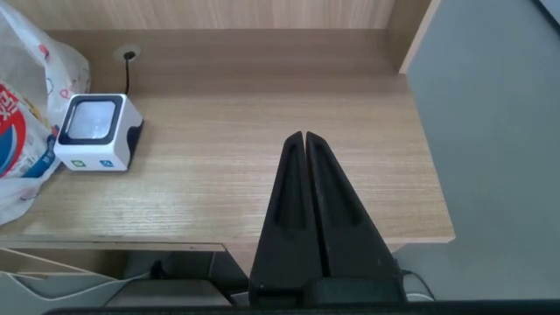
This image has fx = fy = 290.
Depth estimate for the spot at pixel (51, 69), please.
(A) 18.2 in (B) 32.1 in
(A)
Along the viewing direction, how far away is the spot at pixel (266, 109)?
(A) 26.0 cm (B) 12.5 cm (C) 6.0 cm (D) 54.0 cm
(D)
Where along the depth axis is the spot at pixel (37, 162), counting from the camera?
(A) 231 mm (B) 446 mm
(B)
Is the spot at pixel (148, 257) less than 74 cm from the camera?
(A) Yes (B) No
(B)
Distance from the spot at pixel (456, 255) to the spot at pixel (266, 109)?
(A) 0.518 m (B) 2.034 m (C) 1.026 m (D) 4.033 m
(C)
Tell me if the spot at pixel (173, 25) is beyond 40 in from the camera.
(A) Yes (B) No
(B)
